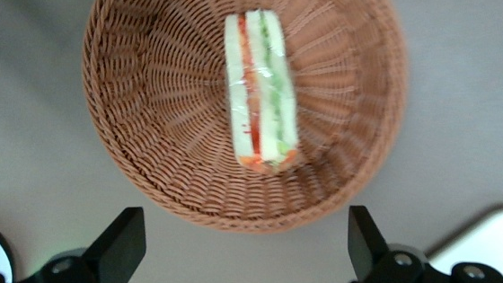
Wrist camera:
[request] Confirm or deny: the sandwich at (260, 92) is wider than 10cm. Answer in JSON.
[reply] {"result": false}
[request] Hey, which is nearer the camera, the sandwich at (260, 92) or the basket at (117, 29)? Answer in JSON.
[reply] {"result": "sandwich"}
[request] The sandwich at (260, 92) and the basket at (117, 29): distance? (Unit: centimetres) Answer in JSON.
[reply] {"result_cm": 15.7}
